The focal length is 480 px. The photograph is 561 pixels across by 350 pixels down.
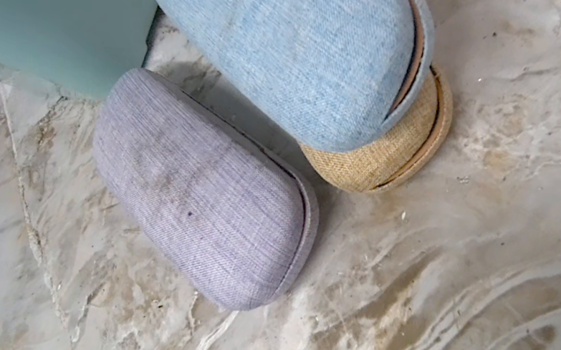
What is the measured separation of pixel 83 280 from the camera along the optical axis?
0.311m

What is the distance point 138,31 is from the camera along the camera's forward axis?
1.055ft

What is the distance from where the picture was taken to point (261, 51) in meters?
0.177

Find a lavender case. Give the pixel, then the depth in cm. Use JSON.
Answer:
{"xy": [200, 188], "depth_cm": 21.5}

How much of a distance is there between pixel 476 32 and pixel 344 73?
0.079 m

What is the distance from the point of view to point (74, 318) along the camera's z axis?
307mm

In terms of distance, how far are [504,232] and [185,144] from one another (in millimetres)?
141

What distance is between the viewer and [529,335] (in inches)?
5.85

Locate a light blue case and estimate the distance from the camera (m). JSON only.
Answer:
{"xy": [283, 9], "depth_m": 0.168}

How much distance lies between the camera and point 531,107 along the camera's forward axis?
16.9cm

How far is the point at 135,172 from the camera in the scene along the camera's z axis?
0.809 ft

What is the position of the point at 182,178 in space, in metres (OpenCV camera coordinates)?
(-0.040, 0.002, 0.223)

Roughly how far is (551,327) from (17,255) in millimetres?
341

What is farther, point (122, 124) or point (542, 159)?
point (122, 124)

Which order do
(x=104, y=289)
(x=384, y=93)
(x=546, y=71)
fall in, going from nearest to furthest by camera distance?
(x=384, y=93), (x=546, y=71), (x=104, y=289)

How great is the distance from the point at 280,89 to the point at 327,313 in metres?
0.090

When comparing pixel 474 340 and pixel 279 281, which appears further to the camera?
pixel 279 281

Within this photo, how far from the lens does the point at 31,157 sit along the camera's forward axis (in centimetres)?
38.6

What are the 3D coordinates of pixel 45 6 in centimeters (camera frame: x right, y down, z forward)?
(-11.5, -8.0, 28.1)
